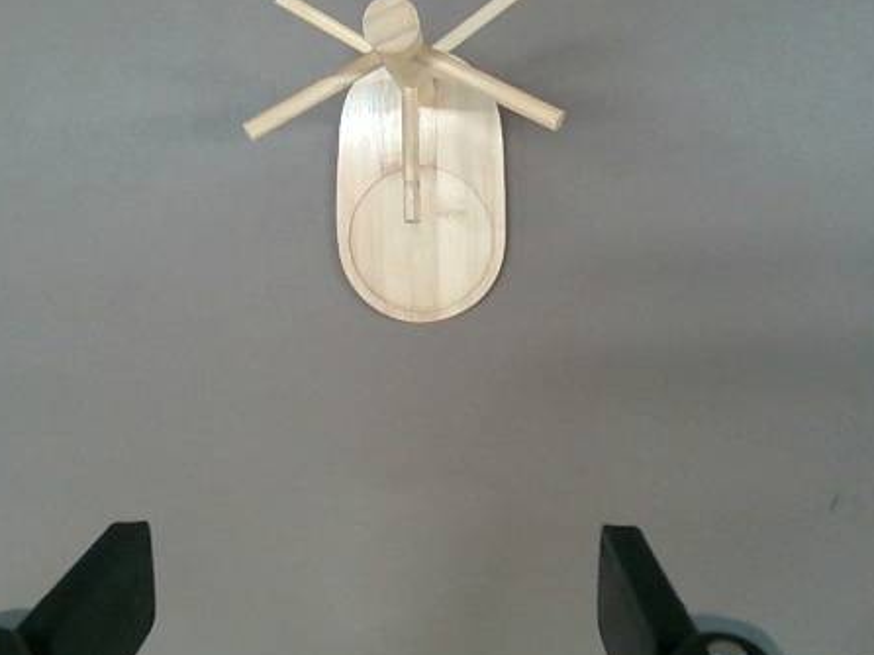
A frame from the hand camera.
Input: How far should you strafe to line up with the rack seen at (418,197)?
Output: right: 0.7 cm
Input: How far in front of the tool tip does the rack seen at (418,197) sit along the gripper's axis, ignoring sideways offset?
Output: approximately 29.8 cm
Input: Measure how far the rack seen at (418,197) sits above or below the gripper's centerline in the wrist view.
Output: up: 8.8 cm
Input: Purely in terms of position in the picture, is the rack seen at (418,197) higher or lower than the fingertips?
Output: higher
